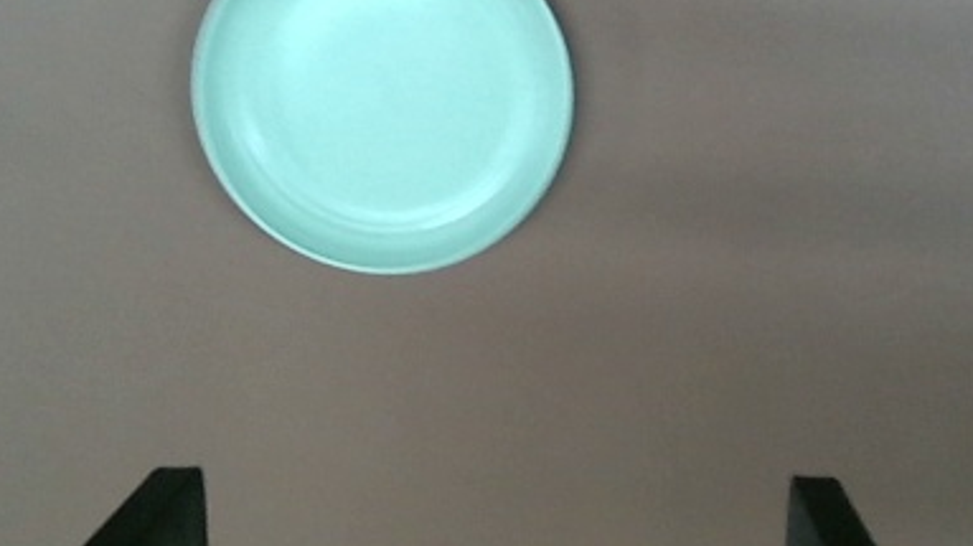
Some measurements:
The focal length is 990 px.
- required lateral move for the mint green plate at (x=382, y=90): left
- the mint green plate vertical displacement from gripper boresight, wrist camera (millimeters; use signs: + is down): -63
- jaw tips to the mint green plate forward along the tool axis (millimeters): 393
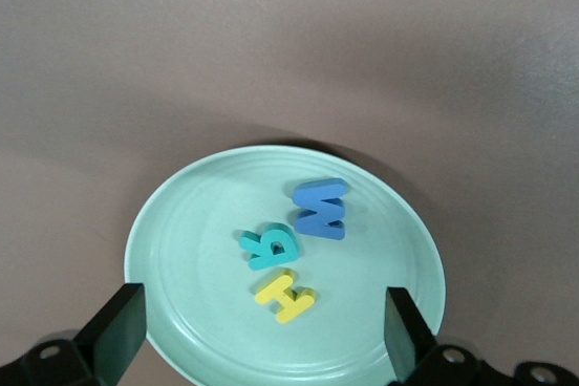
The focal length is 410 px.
- jaw tips to the teal letter forward along the tool axis (millimeters): 96
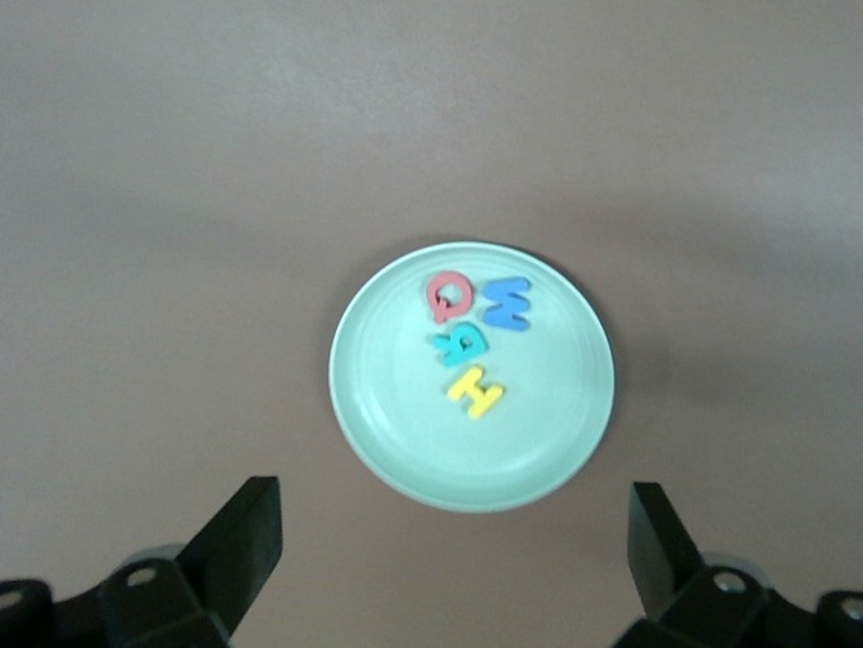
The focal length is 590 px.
- jaw tips to the teal letter at (x=458, y=346) forward along the tool axis (millimeters): 262
